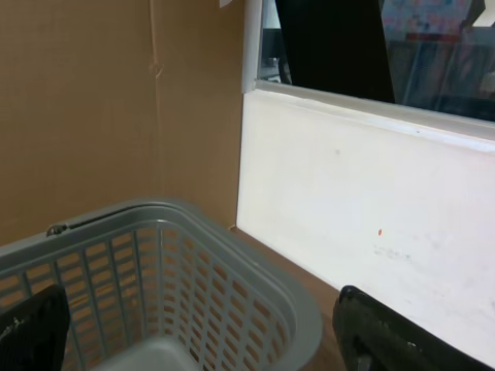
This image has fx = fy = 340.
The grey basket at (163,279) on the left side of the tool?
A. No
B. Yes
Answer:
B
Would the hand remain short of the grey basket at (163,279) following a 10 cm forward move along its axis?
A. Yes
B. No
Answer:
A
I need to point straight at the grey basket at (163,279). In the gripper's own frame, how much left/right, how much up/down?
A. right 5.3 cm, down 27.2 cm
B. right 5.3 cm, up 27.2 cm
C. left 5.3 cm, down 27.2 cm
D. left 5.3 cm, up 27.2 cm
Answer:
C
